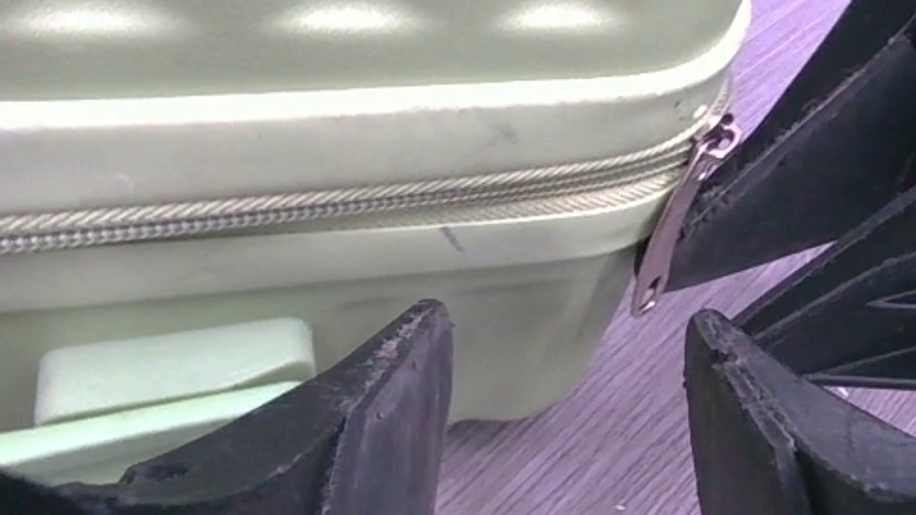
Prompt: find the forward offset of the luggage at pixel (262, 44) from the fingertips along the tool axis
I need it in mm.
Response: 6 mm

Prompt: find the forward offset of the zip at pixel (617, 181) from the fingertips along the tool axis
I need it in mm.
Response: 22 mm

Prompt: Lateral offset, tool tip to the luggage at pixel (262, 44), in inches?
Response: left by 1.6 in

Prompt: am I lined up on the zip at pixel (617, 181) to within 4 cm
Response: yes

